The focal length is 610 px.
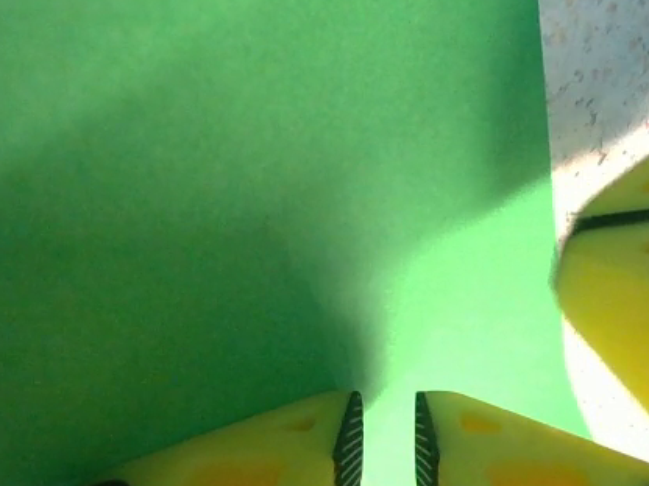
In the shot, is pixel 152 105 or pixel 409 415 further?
pixel 409 415

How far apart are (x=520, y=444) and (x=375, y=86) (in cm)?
4.6

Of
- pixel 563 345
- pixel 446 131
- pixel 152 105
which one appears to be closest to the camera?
pixel 152 105

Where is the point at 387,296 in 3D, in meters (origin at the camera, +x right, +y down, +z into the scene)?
(0.009, 0.008, 0.090)

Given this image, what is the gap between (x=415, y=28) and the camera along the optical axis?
74mm

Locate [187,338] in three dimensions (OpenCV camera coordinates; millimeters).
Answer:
(-15, 11, 70)

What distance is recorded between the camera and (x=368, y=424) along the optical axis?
0.100 metres

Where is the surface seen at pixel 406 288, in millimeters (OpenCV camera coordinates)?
(12, 7, 92)

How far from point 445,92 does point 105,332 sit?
52mm

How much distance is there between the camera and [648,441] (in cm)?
22.0

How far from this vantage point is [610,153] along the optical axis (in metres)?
0.120

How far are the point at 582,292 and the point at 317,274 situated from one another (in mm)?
38

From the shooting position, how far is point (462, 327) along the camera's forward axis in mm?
106

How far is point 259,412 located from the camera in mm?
83

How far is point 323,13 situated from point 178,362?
0.042 metres

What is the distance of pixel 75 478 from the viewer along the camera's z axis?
0.069m

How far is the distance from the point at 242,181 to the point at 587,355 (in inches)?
4.64

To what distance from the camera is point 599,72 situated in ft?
0.349

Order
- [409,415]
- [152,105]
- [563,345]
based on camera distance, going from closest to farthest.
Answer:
[152,105], [409,415], [563,345]

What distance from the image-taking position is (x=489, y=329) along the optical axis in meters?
0.112

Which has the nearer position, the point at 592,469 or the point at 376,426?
the point at 592,469

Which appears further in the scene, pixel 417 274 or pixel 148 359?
pixel 417 274

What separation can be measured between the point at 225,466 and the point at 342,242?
30 mm
